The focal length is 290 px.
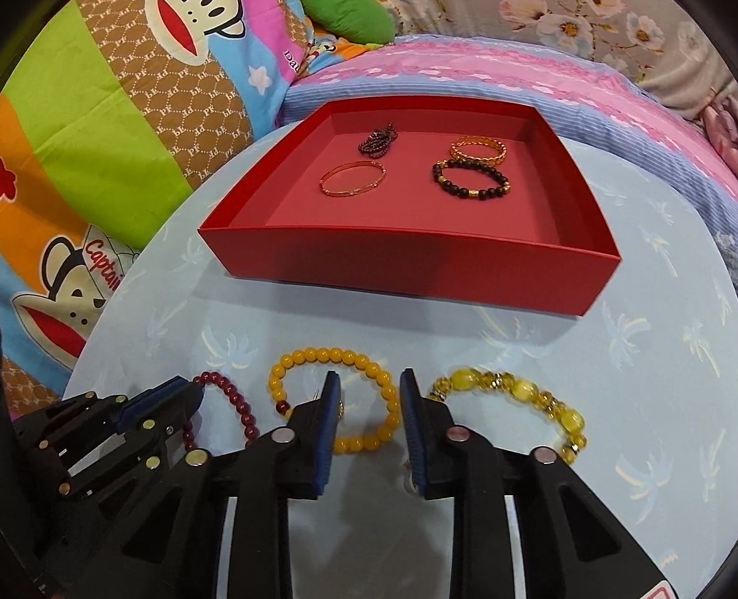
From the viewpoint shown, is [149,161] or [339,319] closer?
[339,319]

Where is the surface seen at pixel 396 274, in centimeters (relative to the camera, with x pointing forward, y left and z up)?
(15.1, -1.5, 1.3)

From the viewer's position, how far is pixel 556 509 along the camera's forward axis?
4.2 cm

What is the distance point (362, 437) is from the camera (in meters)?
0.124

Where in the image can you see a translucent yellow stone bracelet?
[515,390]

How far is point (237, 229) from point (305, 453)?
12.7cm

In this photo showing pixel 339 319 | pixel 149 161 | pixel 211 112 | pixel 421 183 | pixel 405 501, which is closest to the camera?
pixel 405 501

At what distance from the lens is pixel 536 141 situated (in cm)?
22.6

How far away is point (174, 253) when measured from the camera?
9.49 inches

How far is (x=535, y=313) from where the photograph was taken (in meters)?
0.145

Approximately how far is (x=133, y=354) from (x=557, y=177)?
36.9cm

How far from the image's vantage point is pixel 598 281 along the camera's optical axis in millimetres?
109

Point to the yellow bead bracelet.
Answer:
[293,360]

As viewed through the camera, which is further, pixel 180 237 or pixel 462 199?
pixel 180 237

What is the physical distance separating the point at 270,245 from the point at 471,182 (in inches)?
6.74

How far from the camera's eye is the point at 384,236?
0.422 ft

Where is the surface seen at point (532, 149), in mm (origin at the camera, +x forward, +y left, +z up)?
(241, -172, 160)

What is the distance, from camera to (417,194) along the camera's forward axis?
8.71 inches

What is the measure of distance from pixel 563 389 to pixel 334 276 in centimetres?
14.1
